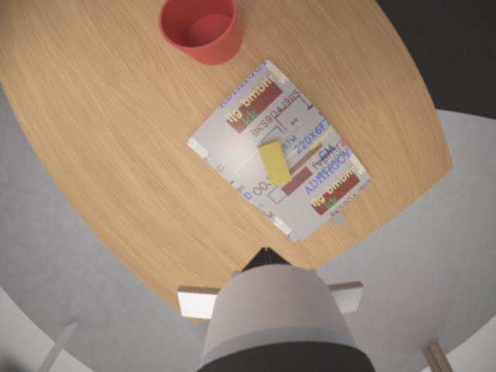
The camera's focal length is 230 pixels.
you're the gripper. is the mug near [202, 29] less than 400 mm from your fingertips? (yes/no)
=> Yes
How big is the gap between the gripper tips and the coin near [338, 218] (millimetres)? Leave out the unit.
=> 258
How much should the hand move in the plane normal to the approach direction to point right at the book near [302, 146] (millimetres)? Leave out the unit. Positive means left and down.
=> [-63, -74]
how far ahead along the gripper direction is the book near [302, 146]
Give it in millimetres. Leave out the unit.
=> 177
